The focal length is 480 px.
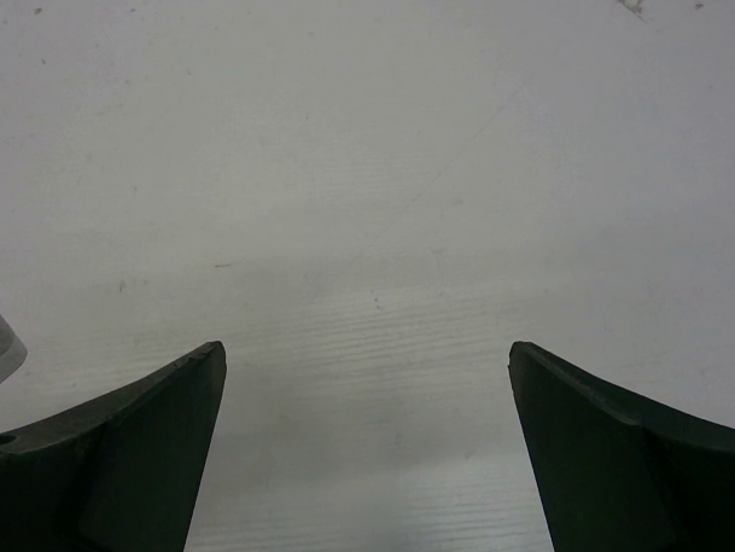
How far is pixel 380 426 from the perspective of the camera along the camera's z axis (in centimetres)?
25.6

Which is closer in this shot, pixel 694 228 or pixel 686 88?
pixel 694 228

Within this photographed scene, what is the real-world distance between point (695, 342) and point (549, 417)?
0.665 ft

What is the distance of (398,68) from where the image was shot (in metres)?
0.33

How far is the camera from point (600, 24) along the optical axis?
33.0 cm

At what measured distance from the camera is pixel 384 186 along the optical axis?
0.982ft

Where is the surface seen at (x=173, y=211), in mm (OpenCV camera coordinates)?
(-122, -40, 299)

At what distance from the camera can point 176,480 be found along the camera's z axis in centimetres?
11.1

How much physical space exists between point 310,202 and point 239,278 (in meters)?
0.06

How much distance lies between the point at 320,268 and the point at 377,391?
0.08 metres

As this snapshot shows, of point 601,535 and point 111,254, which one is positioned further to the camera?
point 111,254

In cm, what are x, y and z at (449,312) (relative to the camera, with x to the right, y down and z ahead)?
(4.7, 2.1, 27.4)

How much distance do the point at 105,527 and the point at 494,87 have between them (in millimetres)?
319

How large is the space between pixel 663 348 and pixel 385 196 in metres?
0.18

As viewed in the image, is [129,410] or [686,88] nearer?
[129,410]

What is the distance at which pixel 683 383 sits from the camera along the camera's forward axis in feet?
0.84

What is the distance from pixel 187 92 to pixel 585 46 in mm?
275

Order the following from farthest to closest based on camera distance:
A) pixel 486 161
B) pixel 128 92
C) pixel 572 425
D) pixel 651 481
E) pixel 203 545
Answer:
1. pixel 128 92
2. pixel 486 161
3. pixel 203 545
4. pixel 572 425
5. pixel 651 481

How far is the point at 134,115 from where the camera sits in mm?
321

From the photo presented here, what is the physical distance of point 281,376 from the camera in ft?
0.87

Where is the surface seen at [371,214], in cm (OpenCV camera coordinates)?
(0.2, -3.8, 29.4)

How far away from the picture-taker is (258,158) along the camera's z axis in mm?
308

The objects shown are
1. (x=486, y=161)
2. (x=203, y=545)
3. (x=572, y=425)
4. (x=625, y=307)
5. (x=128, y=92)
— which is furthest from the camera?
(x=128, y=92)
